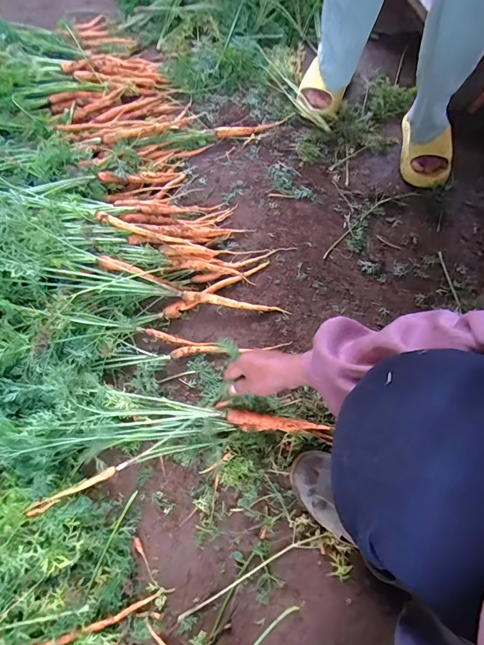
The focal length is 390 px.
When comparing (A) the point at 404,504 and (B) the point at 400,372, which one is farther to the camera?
(B) the point at 400,372

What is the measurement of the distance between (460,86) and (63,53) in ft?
3.319

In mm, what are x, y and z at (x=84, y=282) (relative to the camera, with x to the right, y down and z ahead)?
(-283, -72, 694)

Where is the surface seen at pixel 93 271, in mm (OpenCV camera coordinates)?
(-268, -91, 697)

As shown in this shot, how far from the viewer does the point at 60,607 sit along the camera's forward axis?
19.72 inches

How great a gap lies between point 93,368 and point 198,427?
212 mm

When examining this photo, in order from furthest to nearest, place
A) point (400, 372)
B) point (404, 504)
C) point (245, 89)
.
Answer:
point (245, 89) → point (400, 372) → point (404, 504)

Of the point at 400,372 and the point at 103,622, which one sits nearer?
the point at 400,372

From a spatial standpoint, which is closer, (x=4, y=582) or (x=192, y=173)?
(x=4, y=582)

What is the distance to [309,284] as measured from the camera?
0.767 m

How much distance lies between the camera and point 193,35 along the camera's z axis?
1098 mm

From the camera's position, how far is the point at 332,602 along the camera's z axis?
21.26 inches

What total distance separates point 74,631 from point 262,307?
548 mm

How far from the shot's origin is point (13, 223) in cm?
65.2

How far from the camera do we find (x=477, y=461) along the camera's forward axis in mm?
202

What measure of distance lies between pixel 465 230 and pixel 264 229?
1.422ft

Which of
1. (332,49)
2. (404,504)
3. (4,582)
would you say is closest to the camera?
(404,504)

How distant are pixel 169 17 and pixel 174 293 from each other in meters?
0.924

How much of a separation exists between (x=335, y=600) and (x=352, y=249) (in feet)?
2.020

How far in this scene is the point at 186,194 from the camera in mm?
862

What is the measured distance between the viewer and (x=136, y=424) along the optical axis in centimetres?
62.1

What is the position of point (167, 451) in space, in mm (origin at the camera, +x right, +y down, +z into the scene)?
(-118, 203, 607)

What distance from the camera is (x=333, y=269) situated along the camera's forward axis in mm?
785
